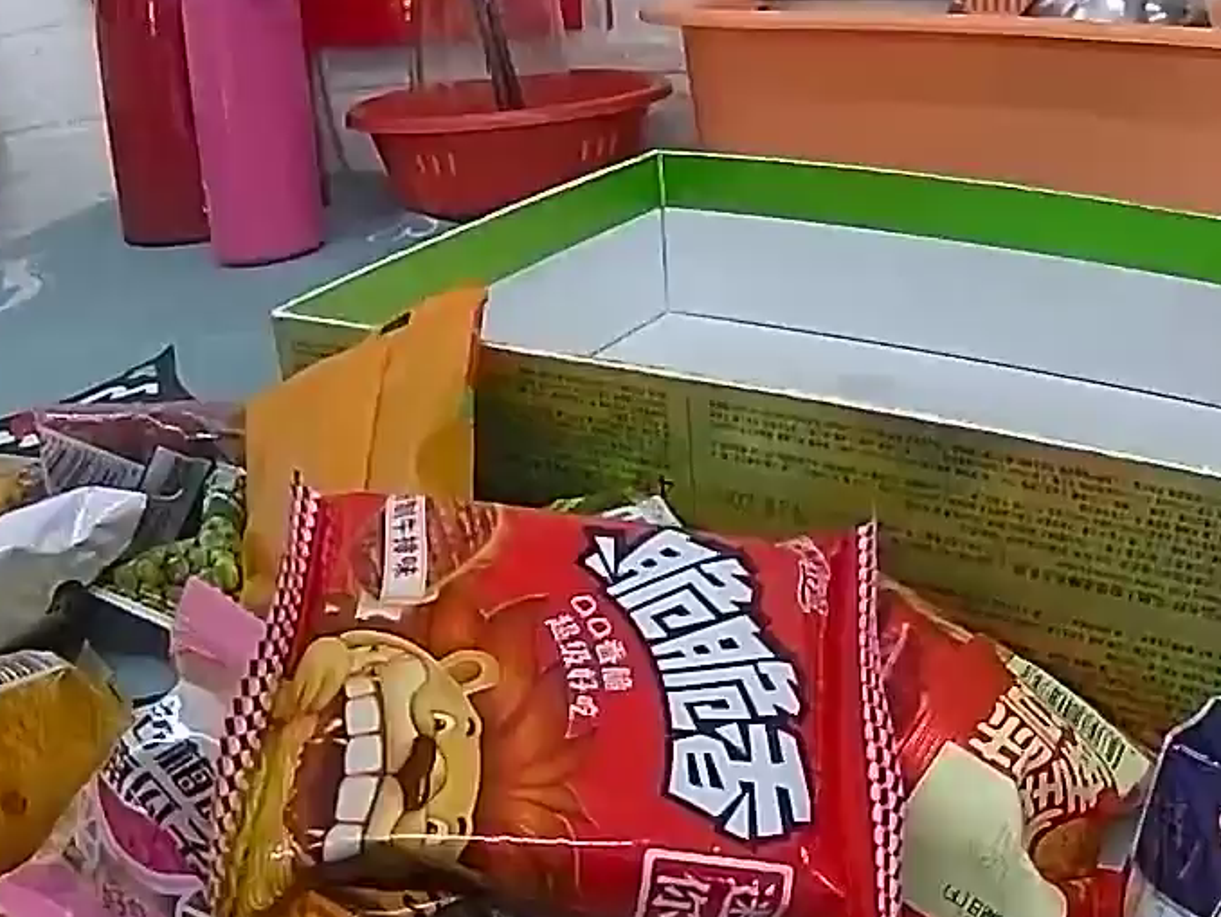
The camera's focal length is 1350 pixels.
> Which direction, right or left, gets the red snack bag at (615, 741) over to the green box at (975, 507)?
Right.
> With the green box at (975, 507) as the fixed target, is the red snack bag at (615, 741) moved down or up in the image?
Up.
